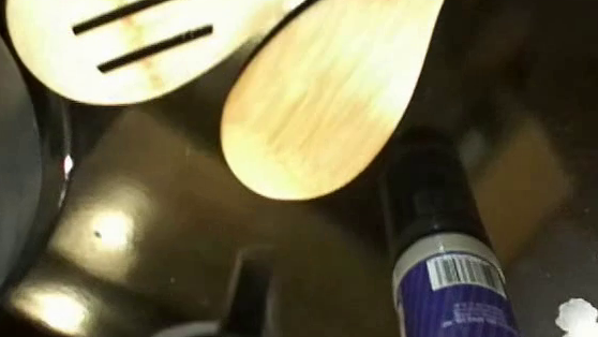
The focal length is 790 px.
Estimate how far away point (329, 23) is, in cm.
26.9
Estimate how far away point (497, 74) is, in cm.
29.1
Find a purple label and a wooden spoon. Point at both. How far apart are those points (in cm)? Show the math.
Purple label: at (453, 304), depth ≈ 27.9 cm
Wooden spoon: at (320, 94), depth ≈ 28.2 cm
Difference in the image plane ≈ 8.8 cm
Depth difference = 28.2 - 27.9 = 0.3 cm
Total distance = √(difference in the image plane² + depth difference²) = √(8.8² + 0.3²) = 8.8 cm
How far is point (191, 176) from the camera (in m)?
0.307
